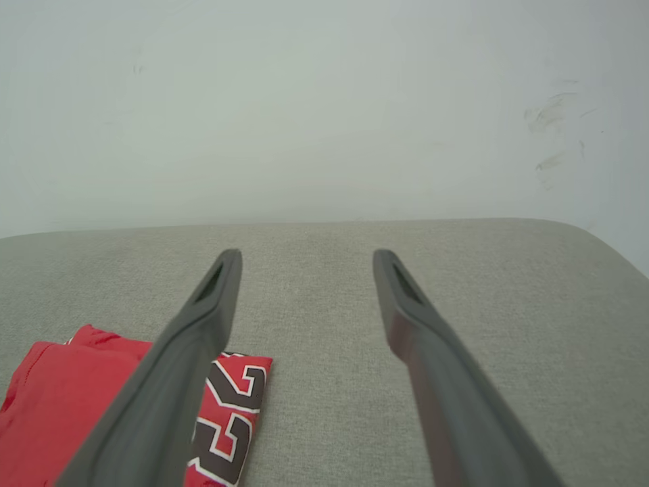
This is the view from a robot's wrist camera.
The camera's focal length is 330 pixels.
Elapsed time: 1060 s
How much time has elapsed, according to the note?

1060 seconds

Tell me the distance from the viewpoint to the point at (x=149, y=128).

Relative to the camera, the point at (x=149, y=128) sits at a depth of 64.6 cm.

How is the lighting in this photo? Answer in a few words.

Soft, even and slightly dim

Camera distance of the garment seen at (x=61, y=404)?

The distance from the camera to the garment seen at (x=61, y=404) comes out to 24.3 cm.

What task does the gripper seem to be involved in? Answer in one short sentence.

The gripper seems to be getting ready to handle or fold a piece of cloth.

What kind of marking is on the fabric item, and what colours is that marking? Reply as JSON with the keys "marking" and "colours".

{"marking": "bold block-like lettering or numerals", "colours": ["black", "white"]}

